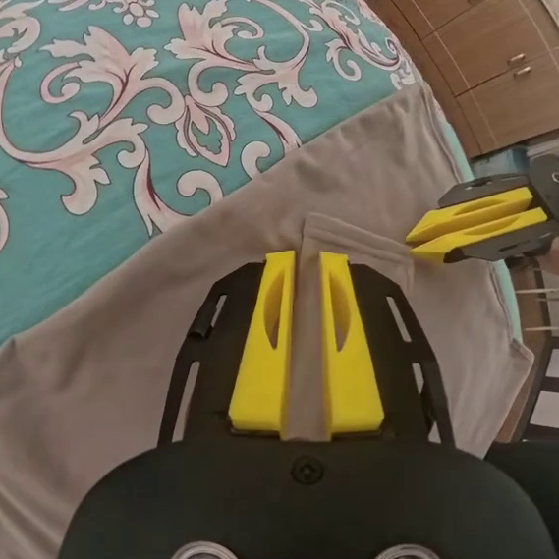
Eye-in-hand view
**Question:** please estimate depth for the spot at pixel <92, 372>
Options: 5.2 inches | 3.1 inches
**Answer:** 5.2 inches

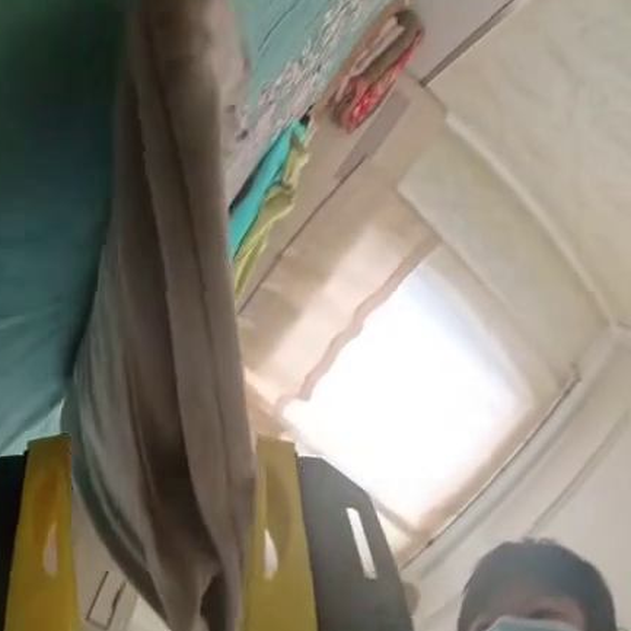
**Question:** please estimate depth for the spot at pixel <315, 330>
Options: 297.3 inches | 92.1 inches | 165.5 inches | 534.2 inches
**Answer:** 92.1 inches

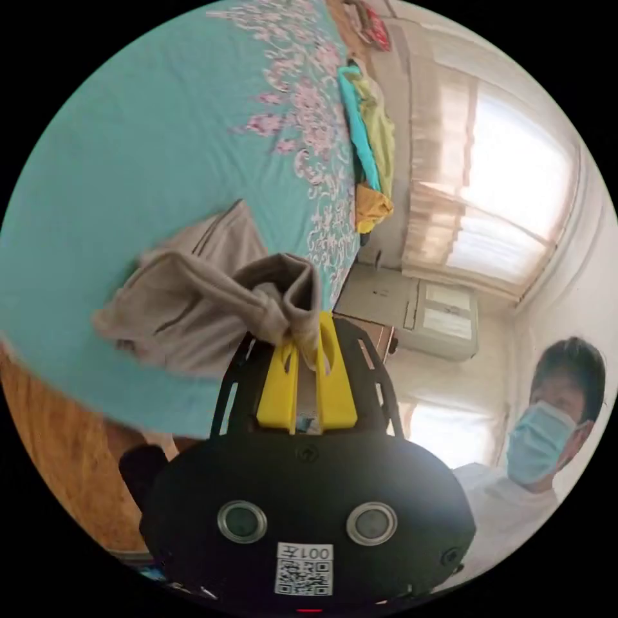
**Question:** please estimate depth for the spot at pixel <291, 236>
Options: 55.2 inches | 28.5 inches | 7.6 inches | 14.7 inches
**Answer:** 14.7 inches

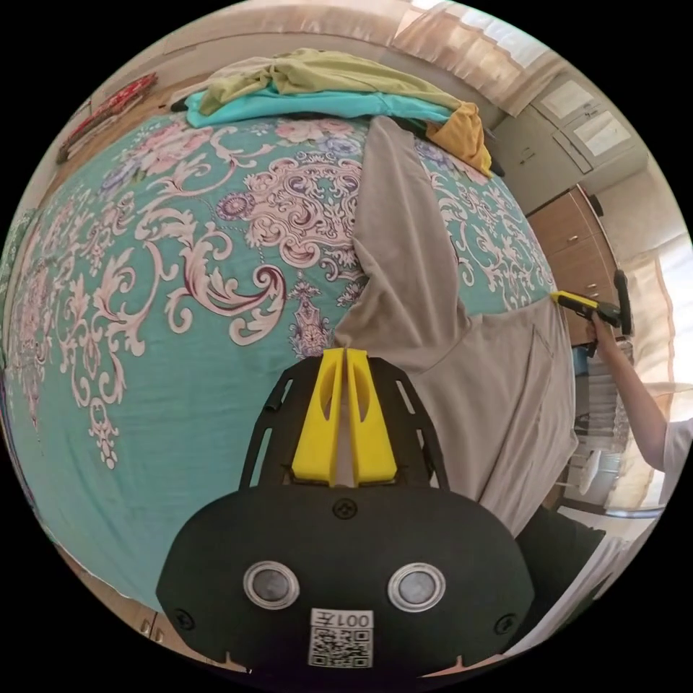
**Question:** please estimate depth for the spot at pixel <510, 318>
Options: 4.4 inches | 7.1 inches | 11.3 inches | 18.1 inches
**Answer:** 11.3 inches

